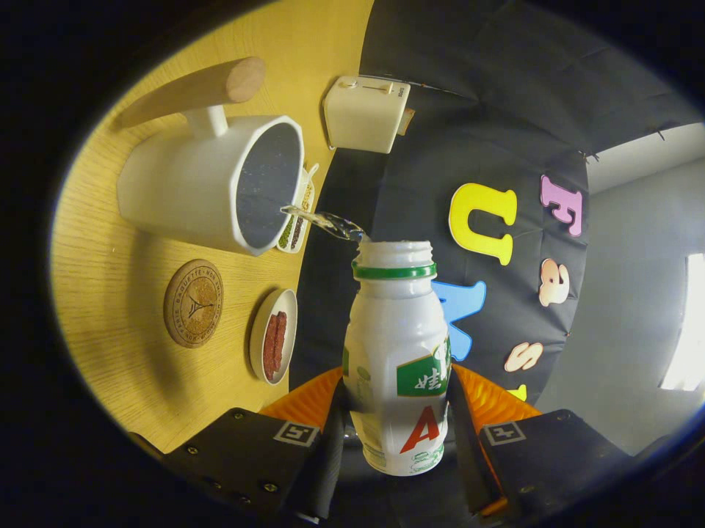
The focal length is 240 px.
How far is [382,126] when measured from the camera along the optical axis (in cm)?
44.5

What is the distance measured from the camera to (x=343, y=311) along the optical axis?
0.742m

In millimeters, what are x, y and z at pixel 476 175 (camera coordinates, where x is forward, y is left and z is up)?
(733, -428, 378)

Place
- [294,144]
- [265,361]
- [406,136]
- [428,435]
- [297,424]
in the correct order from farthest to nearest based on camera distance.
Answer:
[406,136] → [265,361] → [294,144] → [428,435] → [297,424]

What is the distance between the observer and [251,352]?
0.318m

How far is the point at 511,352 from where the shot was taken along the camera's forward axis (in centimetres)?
73.3

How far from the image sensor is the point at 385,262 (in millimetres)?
98

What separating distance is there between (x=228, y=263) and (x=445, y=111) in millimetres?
959

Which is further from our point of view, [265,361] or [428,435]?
[265,361]

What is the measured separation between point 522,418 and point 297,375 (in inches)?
32.63

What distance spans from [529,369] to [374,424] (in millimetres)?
1061

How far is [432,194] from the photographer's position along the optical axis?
73.4 centimetres

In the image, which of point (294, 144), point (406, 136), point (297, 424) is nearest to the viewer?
point (297, 424)

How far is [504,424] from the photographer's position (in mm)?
55

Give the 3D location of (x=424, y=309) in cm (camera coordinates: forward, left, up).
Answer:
(9.8, -3.0, -2.2)

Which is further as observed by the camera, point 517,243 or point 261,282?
point 517,243

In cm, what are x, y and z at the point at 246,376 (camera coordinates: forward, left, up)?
(32.3, 18.3, -20.0)

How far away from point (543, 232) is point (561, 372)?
0.808 m

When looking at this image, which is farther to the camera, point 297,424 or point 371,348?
point 371,348

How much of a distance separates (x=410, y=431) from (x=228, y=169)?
16.2 centimetres

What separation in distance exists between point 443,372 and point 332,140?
62.2 cm

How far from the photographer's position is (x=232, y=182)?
0.082 m

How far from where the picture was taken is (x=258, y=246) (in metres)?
0.125
